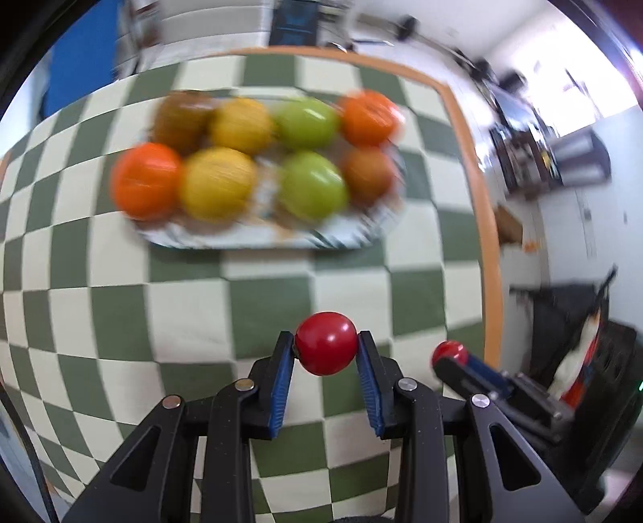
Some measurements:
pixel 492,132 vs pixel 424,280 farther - Pixel 492,132.
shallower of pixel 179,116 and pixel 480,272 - Pixel 179,116.
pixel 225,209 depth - 16.9cm.
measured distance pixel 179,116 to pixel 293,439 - 33.5cm.
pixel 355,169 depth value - 20.9cm.
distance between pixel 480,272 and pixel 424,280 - 11.3cm.
